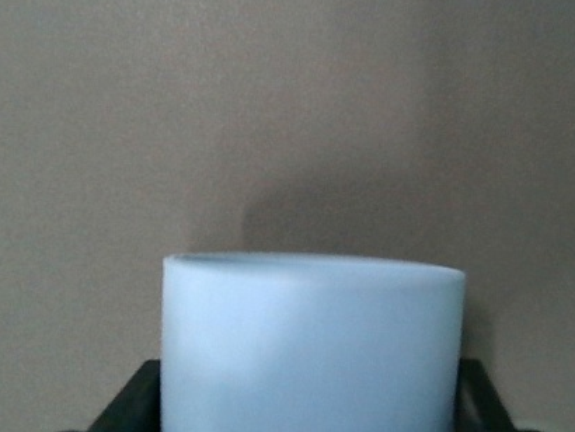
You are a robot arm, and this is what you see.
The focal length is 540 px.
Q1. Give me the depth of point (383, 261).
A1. about 17.7 centimetres

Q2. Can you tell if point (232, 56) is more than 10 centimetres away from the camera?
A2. yes

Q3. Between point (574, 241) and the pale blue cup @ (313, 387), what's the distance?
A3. about 11.5 centimetres

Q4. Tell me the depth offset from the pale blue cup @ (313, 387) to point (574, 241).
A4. about 6.6 centimetres

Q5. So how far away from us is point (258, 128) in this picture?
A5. about 18.8 centimetres

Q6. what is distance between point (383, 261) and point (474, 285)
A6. about 3.3 centimetres

